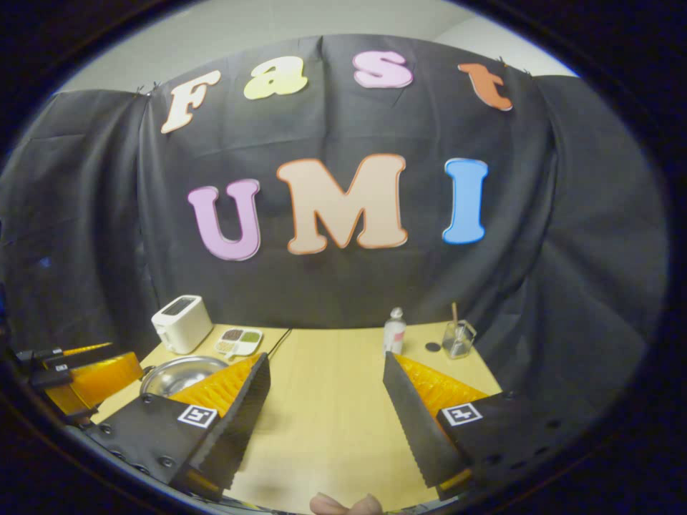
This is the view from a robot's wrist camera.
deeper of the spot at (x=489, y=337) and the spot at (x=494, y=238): the spot at (x=489, y=337)
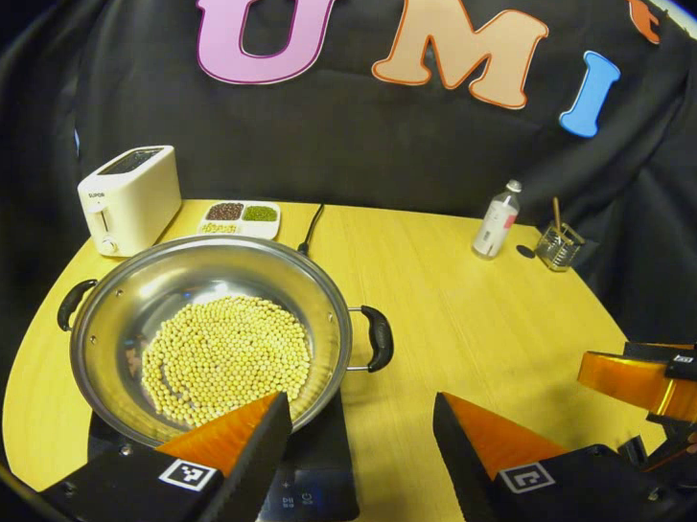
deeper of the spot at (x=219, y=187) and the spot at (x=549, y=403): the spot at (x=219, y=187)
